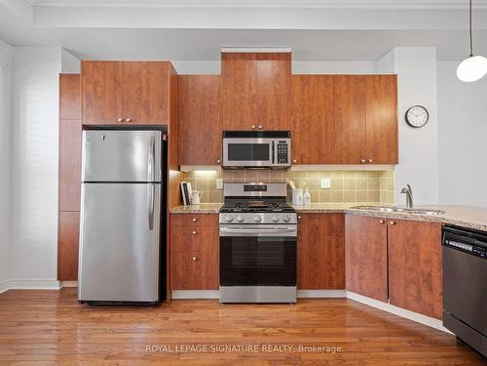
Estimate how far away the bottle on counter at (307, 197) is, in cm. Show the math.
Endpoints: (307, 187), (307, 205)
True span: about 20.6 cm
Span in the image = 205 - 187 = 18 px
Focal length: about 330 px
Distance = focal length * true span / span in the image = 330 * 20.6 / 18 = 377.7 cm
